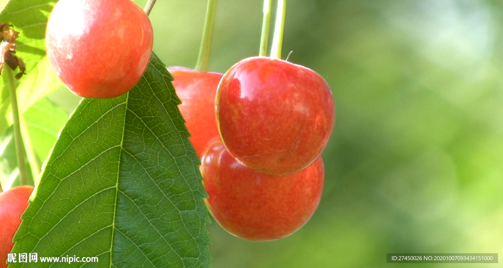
Distance, the cherry stem at pixel (16, 127) to the red cherry at pixel (259, 196)?
a: 9.7 cm b: 2.1 cm c: 4.5 cm
Answer: c
Okay, and how long is the red cherry at pixel (259, 196)?
a: 2.1 cm b: 9.8 cm c: 4.5 cm d: 0.9 cm
Answer: a
Depth reading at the cherry stem at pixel (16, 127)?
a: 15.1 cm b: 29.8 cm
Answer: a
